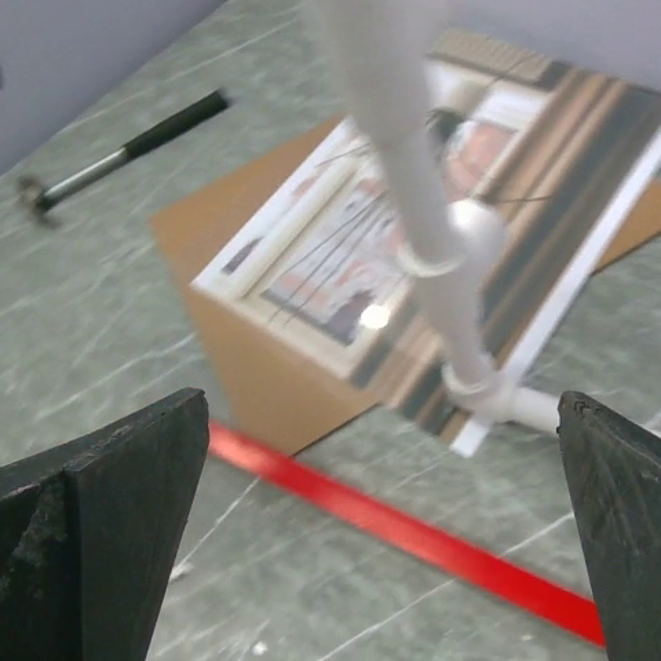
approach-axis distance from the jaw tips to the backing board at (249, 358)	9 inches.
